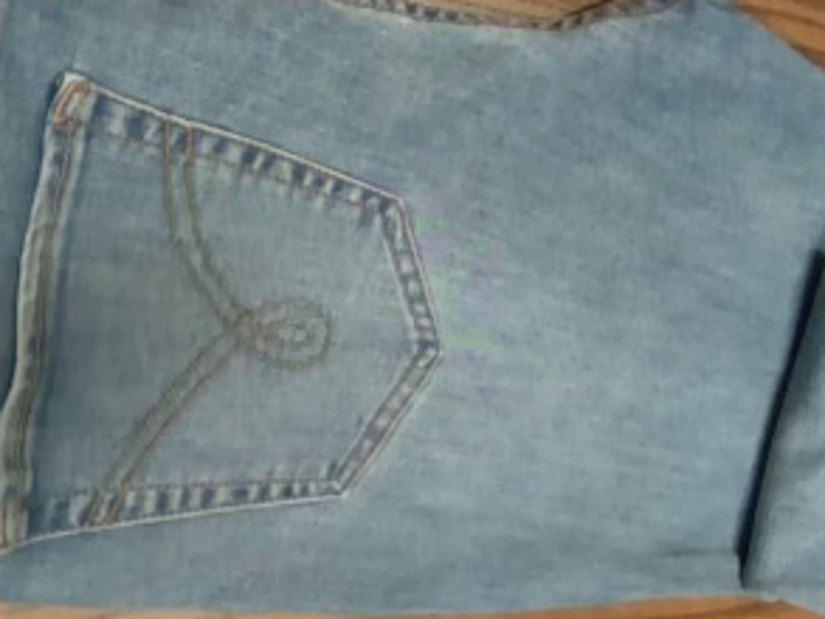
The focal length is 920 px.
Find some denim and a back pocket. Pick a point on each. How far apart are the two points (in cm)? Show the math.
Denim: at (153, 277), depth ~ 29.7 cm
Back pocket: at (229, 330), depth ~ 30.7 cm
Difference in the image plane ~ 2.8 cm
Depth difference = 30.7 - 29.7 = 1.0 cm
Straight-line distance = sqrt(difference in the image plane**2 + depth difference**2) = sqrt(2.8**2 + 1.0**2) = 3.0 cm
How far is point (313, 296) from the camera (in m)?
0.316
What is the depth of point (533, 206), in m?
0.345
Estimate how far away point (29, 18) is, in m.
0.269
